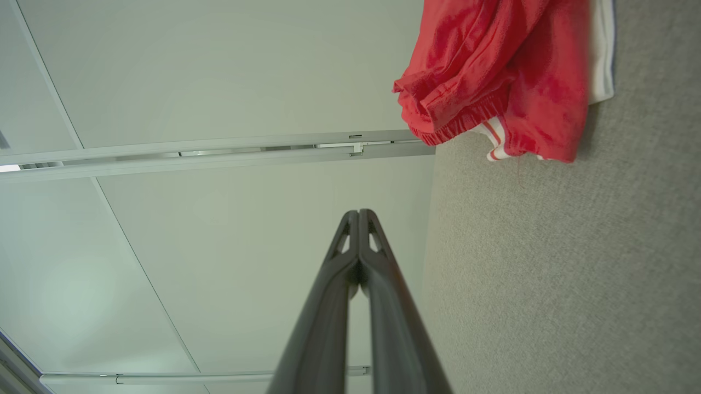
Give me the depth of pixel (101, 294). (Unit: centimetres) Leave out the unit.
=> 66.5
Pixel (624, 136) vs pixel (257, 305): is the first one farther from the camera?
=> no
How far off is pixel (628, 360) from whoever took this picture, in centimetres? Leave out the unit.
=> 11.7
Range to pixel (579, 74), in centimetres? Leave out the unit.
=> 12.3
How far is it from pixel (509, 216) over to pixel (579, 74), in centimetres? Leave out the unit.
=> 10.5
Depth estimate for pixel (509, 216), please. (Unit: centimetres) Leave out the unit.
=> 19.8
